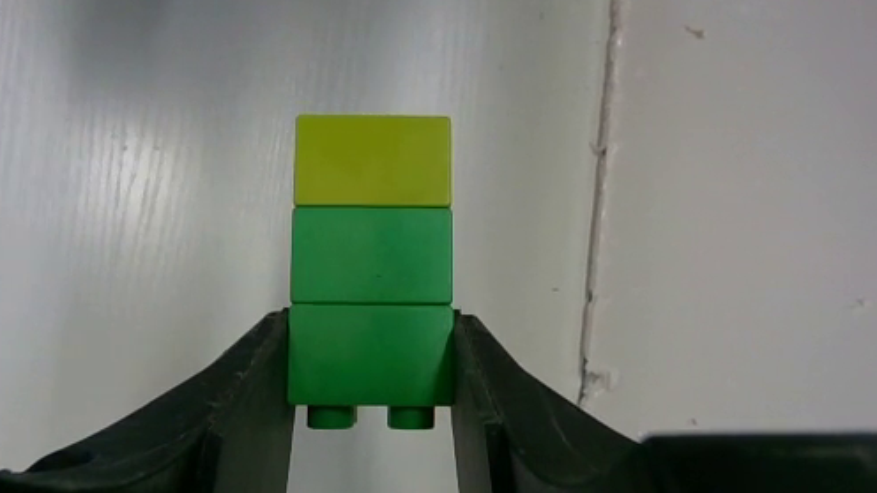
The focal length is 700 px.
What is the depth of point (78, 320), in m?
0.242
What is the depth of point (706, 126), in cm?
31.8
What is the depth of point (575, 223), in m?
0.301
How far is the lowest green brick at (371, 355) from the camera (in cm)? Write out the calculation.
Real size ≈ 1.9 cm
Edges: (371, 306), (371, 405)
Apparent size = 405 - 306 = 99 px
Distance = focal length * real size / apparent size = 700 * 1.9 / 99 = 13.4 cm
